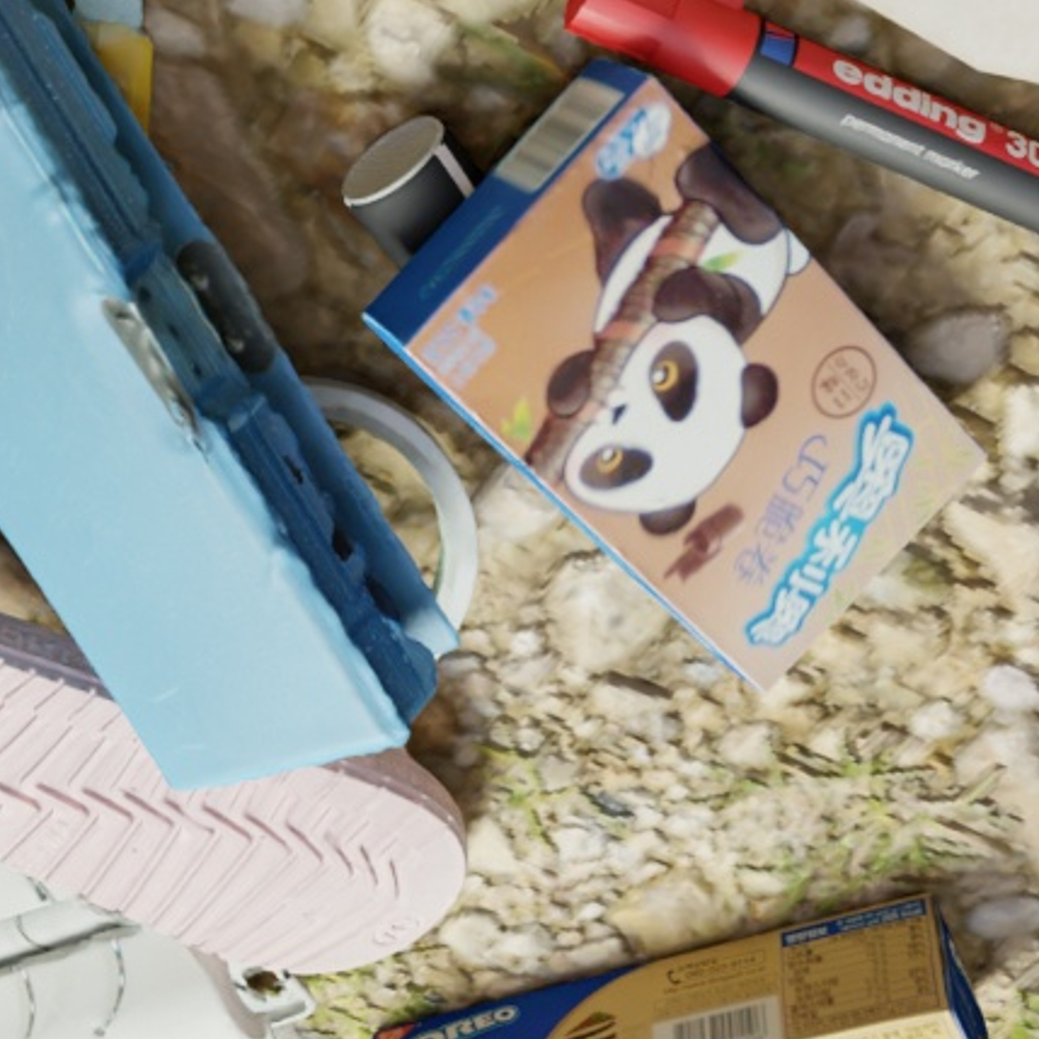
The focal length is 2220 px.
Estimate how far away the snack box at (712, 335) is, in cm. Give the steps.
Edge pixels: (488, 174), (884, 563)
Actual span ≈ 14.0 cm
Apparent span = √((884 - 488)² + (563 - 174)²) = 555 px
Distance = focal length × actual span / apparent span = 2220 × 14.0 / 555 = 56.0 cm
